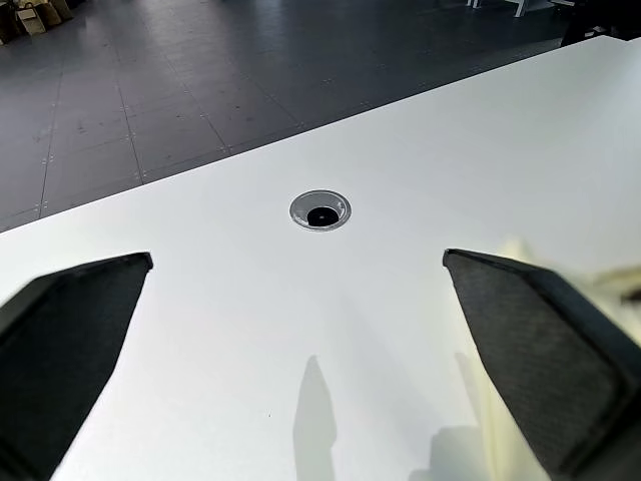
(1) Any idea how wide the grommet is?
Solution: 2.5 in.
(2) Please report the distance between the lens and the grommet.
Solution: 12.4 in.
